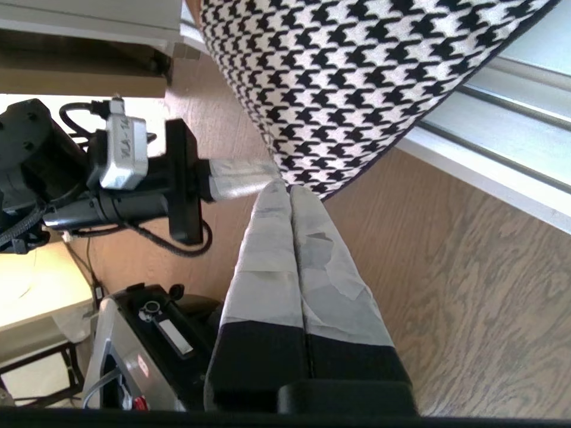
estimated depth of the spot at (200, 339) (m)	0.536
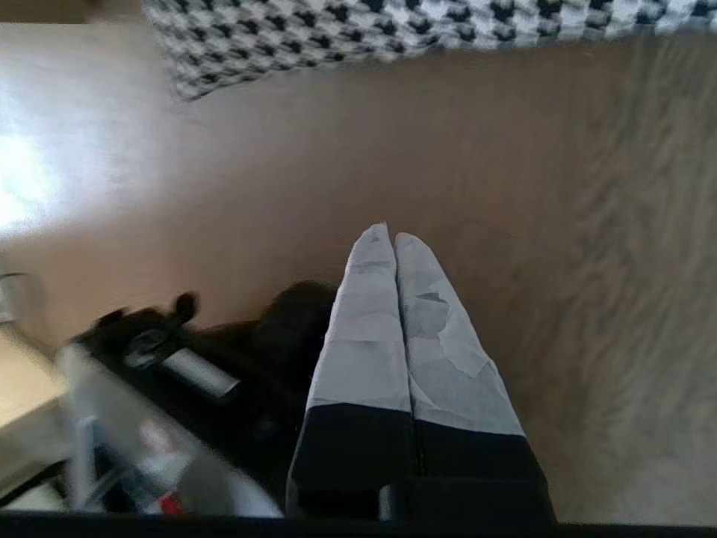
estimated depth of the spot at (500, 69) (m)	0.363
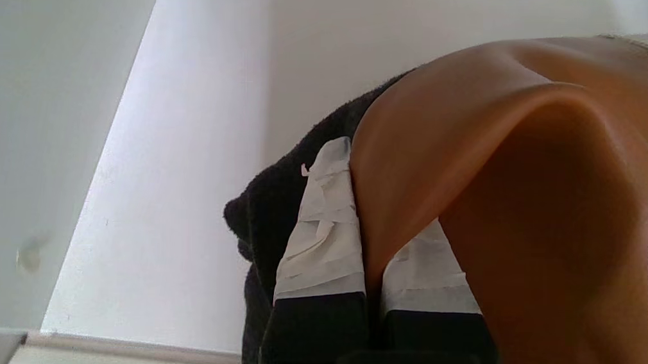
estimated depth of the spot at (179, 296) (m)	0.307
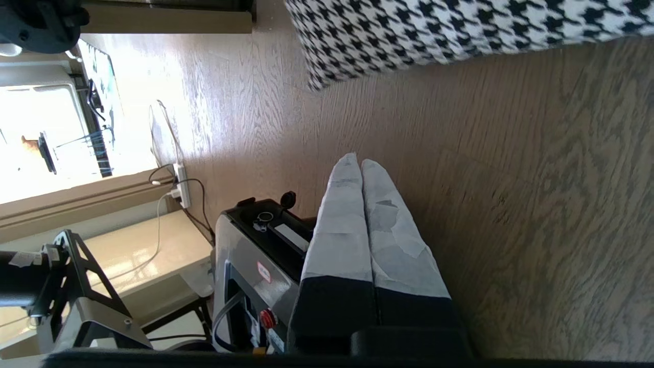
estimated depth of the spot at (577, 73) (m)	0.325
